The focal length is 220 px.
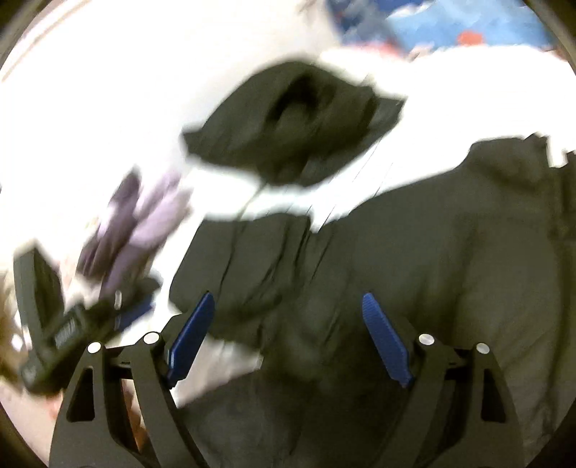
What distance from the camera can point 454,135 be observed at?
0.254 m

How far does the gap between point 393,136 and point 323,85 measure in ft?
0.729

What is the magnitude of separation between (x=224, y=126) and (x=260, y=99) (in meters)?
0.098

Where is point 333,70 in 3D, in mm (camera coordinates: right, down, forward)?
(138, -471, 512)

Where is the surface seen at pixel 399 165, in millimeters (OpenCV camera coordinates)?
(180, -106, 309)

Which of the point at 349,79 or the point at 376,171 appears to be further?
the point at 349,79

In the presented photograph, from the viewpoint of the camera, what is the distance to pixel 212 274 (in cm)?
27.9

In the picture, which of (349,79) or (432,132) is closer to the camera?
(432,132)

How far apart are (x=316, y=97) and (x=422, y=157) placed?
0.270m

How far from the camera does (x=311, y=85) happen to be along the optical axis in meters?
0.438

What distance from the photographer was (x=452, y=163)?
0.242 m

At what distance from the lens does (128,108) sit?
0.551 m

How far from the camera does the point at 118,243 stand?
36.2 centimetres

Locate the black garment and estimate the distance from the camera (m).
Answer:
[295, 126], 0.388 m

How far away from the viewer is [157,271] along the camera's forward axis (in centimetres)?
39.1

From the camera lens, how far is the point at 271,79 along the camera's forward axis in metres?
0.418

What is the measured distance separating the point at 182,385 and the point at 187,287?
0.165 metres

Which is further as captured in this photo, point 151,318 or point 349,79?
point 349,79
